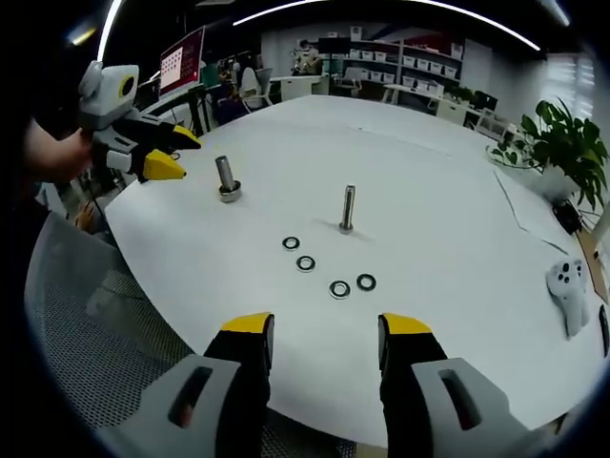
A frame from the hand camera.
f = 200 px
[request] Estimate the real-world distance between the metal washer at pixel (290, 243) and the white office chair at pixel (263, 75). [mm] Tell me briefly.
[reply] Best guess: 2518 millimetres.
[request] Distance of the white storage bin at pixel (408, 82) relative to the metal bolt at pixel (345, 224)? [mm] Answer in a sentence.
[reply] That's roughly 5420 millimetres.
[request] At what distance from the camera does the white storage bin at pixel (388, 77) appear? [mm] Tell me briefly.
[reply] Roughly 3816 millimetres from the viewpoint.
